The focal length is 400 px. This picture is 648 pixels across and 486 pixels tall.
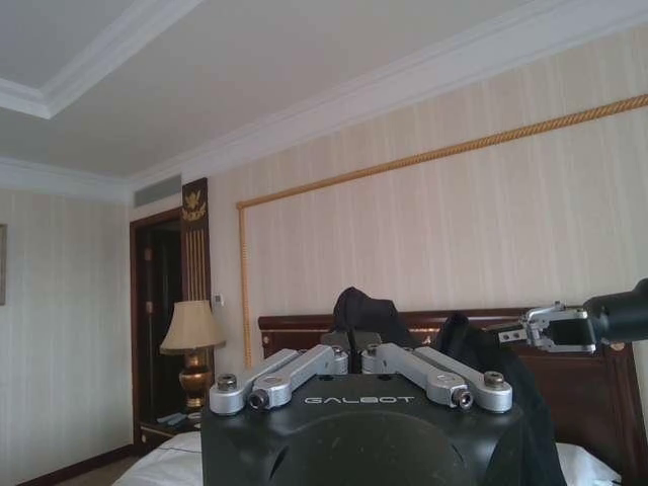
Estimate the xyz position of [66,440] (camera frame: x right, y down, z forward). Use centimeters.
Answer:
(-206.5, 153.4, 314.8)

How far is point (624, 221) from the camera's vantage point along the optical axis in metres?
1.54

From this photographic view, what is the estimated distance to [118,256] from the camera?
12.037ft

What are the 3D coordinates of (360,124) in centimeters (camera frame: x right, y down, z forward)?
(20.1, -71.3, 228.5)

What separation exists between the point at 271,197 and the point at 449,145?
1197 millimetres

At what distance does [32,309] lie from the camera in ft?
10.11

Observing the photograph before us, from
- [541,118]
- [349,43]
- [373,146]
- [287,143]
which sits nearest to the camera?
[541,118]

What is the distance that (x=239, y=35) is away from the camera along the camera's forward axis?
1.79m

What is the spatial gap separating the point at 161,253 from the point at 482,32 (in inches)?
124.17

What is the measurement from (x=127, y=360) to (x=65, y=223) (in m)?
1.32

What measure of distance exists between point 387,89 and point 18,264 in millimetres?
3003

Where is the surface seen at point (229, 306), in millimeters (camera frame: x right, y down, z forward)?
(-692, 415, 2862)

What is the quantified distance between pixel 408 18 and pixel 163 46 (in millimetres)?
1118

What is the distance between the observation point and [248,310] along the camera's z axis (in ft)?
8.99

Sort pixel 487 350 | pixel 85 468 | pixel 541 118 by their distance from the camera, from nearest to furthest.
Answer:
1. pixel 487 350
2. pixel 541 118
3. pixel 85 468

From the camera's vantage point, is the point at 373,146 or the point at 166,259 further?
the point at 166,259

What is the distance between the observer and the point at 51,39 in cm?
188.0

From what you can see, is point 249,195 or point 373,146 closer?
point 373,146

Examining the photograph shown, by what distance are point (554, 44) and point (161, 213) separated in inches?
118.29

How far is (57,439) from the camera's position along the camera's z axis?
10.170 ft

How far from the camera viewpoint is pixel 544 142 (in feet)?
5.65

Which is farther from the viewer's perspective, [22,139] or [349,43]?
[22,139]

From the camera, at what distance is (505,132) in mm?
1812
